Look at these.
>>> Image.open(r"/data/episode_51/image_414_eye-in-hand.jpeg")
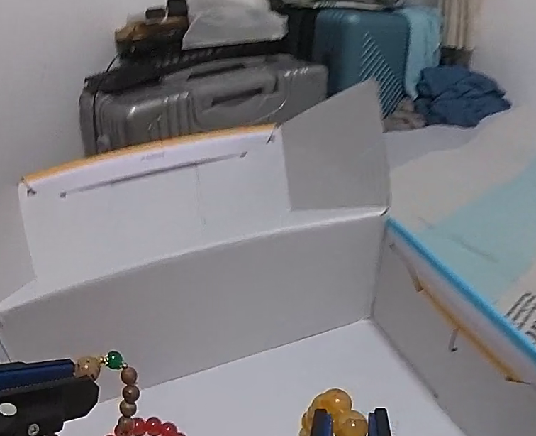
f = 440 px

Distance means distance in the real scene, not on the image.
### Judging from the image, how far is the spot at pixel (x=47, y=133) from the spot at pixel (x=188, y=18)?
about 34.7 cm

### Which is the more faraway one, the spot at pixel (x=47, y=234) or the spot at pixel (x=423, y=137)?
the spot at pixel (x=423, y=137)

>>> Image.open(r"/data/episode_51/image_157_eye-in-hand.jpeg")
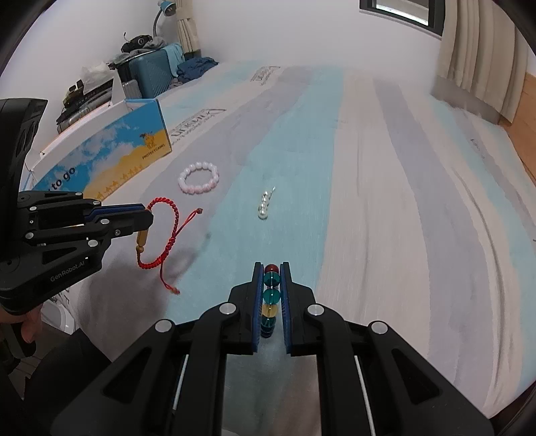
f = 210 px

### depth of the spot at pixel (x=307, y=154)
about 35.5 cm

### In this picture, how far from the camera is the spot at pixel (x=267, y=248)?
about 23.0 cm

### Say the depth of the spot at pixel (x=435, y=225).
about 24.2 cm

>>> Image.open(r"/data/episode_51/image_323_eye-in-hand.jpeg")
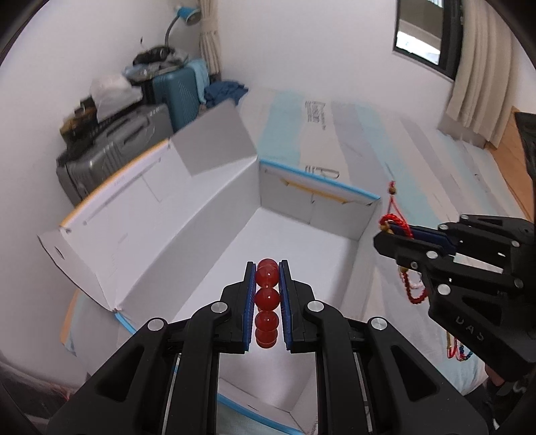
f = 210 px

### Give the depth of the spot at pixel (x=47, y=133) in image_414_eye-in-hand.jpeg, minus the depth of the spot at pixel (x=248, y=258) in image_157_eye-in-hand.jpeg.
57.5 cm

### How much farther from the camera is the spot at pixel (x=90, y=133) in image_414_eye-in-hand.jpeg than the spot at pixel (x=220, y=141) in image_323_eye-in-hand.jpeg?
36.6 cm

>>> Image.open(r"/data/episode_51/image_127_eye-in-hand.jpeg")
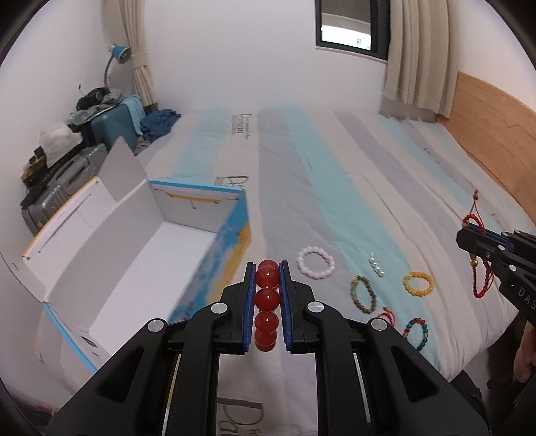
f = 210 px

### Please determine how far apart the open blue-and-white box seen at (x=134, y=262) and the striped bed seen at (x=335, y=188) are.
about 54.3 cm

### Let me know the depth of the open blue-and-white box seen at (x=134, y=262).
about 36.5 cm

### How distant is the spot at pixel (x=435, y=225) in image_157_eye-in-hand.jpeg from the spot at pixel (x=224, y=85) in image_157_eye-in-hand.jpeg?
about 90.2 cm

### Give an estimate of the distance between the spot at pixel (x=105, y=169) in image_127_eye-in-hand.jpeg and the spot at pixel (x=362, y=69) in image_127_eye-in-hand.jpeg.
about 137.6 cm

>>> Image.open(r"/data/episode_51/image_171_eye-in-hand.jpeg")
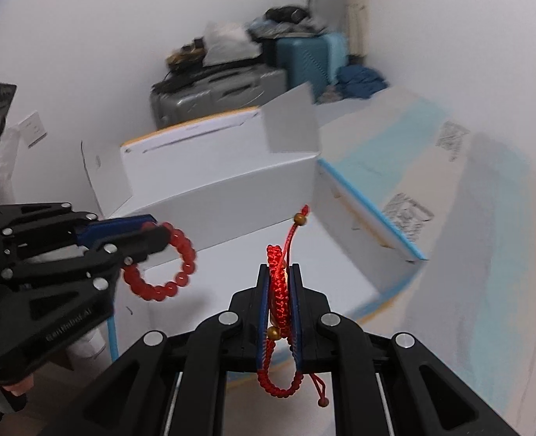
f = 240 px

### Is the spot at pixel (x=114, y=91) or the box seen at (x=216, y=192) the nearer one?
the box seen at (x=216, y=192)

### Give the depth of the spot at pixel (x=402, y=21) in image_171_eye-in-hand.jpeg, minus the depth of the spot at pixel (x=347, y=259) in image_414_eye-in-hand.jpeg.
28.6 cm

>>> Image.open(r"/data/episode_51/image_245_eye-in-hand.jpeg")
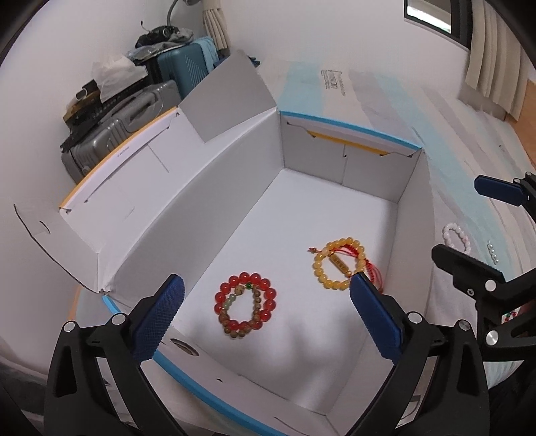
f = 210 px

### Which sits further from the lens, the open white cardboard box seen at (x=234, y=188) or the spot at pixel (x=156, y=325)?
the open white cardboard box seen at (x=234, y=188)

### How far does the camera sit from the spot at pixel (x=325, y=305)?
about 22.1 cm

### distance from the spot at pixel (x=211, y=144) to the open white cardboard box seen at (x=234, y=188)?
about 21.5 cm

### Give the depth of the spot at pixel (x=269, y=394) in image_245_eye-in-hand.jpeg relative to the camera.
about 15.5 cm

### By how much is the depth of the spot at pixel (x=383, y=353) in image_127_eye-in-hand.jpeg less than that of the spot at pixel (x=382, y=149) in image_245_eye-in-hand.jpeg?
20.0 cm

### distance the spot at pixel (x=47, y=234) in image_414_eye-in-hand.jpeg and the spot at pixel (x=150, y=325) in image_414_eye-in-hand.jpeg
about 24.4 cm

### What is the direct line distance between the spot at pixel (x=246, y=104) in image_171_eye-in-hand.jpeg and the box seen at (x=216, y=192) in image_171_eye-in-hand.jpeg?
about 50.6 cm

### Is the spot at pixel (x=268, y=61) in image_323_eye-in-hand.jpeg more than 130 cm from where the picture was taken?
no

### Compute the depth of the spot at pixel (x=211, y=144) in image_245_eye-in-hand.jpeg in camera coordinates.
about 42.4 cm

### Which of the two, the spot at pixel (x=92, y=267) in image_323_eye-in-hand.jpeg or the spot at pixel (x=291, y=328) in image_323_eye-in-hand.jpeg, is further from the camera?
the spot at pixel (x=92, y=267) in image_323_eye-in-hand.jpeg

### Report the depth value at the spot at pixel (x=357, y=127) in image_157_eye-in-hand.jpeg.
about 46.5 cm

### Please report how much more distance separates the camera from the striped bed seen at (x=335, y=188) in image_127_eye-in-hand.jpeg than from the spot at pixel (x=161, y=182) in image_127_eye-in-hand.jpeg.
about 18.9 cm

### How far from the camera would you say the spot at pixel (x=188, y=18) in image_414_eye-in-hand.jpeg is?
about 74.9 cm

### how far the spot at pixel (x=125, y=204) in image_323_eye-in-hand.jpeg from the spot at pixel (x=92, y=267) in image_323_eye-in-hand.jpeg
about 15.4 cm

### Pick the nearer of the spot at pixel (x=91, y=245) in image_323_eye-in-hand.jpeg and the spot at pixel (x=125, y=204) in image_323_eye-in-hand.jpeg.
the spot at pixel (x=91, y=245) in image_323_eye-in-hand.jpeg

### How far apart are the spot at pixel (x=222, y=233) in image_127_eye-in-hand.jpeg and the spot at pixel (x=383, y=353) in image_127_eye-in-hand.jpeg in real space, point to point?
about 24.7 cm

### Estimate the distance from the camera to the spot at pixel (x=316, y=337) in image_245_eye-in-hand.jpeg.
about 19.9 cm

